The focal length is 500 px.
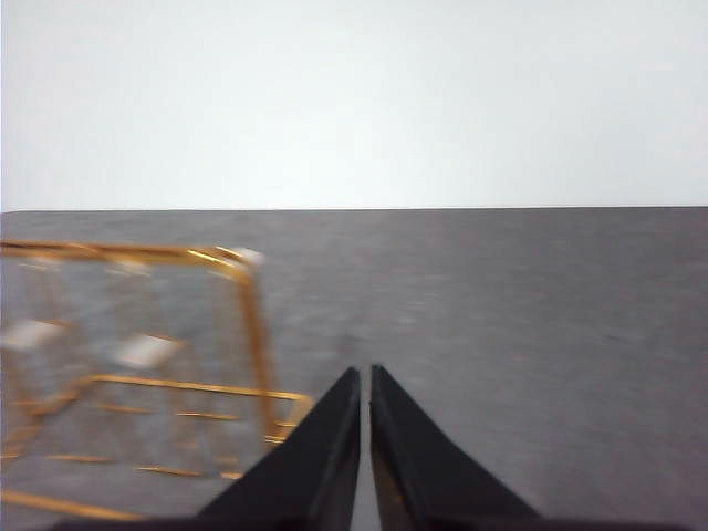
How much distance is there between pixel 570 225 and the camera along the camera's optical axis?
2.124ft

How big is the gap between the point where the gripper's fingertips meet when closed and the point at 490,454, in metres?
0.27

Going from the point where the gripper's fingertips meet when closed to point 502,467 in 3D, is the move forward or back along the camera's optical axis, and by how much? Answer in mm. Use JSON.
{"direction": "forward", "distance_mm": 224}

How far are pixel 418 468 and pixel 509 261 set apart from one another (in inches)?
20.97

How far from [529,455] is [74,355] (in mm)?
446

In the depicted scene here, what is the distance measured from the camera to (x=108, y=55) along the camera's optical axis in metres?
0.75

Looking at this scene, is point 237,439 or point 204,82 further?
point 204,82

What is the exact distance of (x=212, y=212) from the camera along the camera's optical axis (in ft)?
2.68

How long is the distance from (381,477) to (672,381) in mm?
387

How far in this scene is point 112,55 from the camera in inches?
29.43

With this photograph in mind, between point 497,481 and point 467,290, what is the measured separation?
477mm

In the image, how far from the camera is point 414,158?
0.72 meters

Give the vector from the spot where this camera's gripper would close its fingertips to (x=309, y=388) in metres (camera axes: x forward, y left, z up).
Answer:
(0.313, 0.048, -0.080)

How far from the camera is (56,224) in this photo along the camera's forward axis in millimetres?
841

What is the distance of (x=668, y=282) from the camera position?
515 mm

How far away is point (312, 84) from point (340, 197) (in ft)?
0.55

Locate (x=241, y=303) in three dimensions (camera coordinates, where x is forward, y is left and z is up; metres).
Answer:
(0.303, 0.074, -0.024)

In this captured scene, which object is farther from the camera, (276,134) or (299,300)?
(276,134)

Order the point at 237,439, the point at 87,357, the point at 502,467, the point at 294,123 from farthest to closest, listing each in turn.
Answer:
the point at 294,123 > the point at 87,357 > the point at 237,439 > the point at 502,467

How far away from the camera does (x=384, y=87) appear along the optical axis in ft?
2.25

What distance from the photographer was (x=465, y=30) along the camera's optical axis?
0.63m

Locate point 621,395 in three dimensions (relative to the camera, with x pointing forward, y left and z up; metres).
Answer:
(0.393, -0.202, -0.103)

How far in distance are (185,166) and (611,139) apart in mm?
629

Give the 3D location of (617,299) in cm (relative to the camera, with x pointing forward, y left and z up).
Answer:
(50.0, -25.4, -3.5)

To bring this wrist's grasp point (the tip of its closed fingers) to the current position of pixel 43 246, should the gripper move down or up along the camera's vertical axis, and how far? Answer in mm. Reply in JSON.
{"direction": "up", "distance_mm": 42}

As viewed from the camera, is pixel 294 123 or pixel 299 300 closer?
pixel 299 300

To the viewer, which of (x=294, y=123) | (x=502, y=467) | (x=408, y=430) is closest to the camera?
(x=408, y=430)
